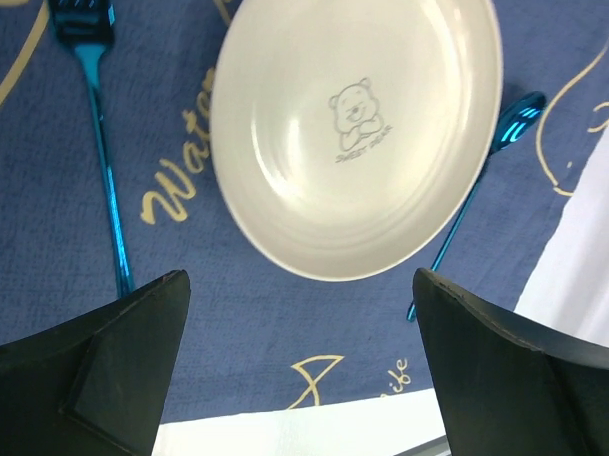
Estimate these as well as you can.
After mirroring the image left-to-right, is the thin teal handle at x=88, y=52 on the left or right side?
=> right
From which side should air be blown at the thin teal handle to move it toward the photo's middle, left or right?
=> left
